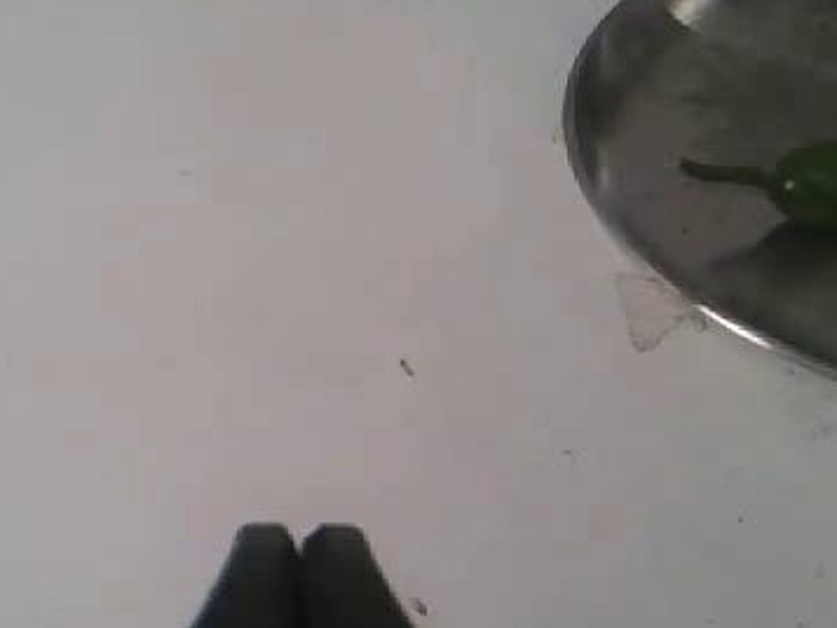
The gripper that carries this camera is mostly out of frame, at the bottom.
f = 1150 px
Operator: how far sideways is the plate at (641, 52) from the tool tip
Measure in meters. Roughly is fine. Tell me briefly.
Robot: About 0.12 meters right, I think.
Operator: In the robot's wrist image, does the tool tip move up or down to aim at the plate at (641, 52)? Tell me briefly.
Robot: Move the hand up.
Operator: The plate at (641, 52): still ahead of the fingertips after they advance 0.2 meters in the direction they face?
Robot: Yep.
